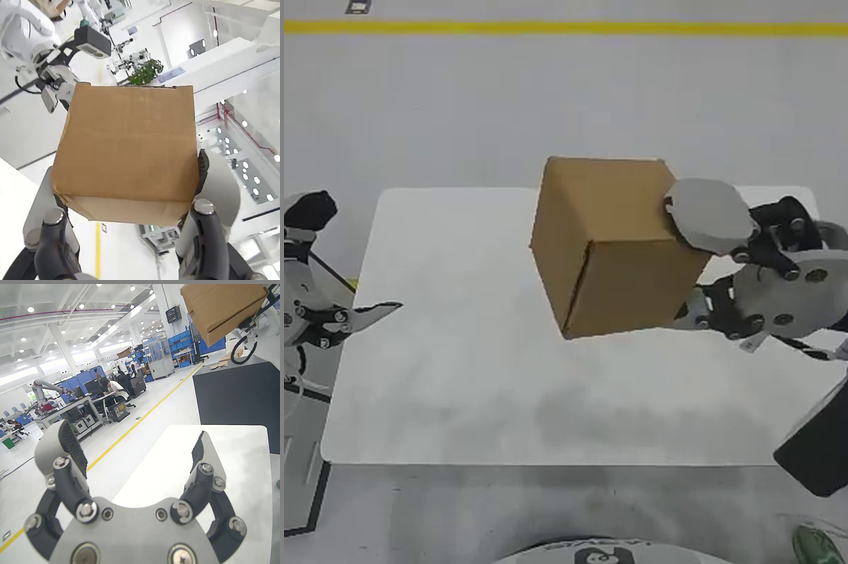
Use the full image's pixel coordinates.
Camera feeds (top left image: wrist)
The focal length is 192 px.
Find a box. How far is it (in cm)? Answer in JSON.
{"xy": [128, 142], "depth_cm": 11.1}
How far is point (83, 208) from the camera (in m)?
0.115
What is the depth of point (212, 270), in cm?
6.7
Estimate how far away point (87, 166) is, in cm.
10.5
